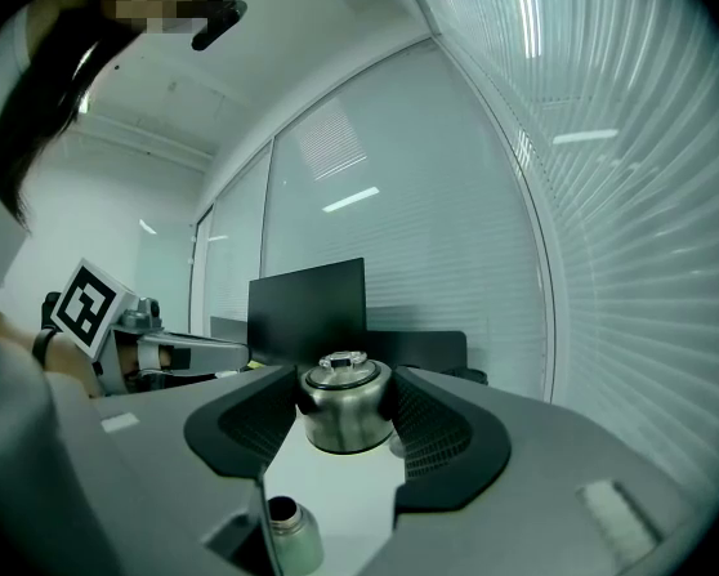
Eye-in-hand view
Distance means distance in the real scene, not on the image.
Q: From the spot at pixel (330, 241), how far is the spot at pixel (214, 269)?
A: About 1480 millimeters.
Q: Is the spot at pixel (330, 241) more remote from the camera than the spot at pixel (347, 317)? (Y/N)
A: Y.
Q: Say which is nearer to the lens: the spot at pixel (302, 129) or the spot at pixel (214, 269).
A: The spot at pixel (302, 129).
Q: Find the depth of the spot at pixel (259, 360).
A: About 741 millimeters.
Q: Estimate depth: the spot at pixel (254, 420).
A: About 60 millimeters.
Q: What's the camera depth reading for the spot at pixel (184, 288)?
A: About 2185 millimeters.
Q: How far apart, point to point, are the spot at pixel (259, 360) and the spot at pixel (254, 420)?
A: About 821 millimeters.
Q: Straight-line distance, the spot at pixel (302, 129) to the spot at pixel (184, 288)?
A: About 2670 millimeters.
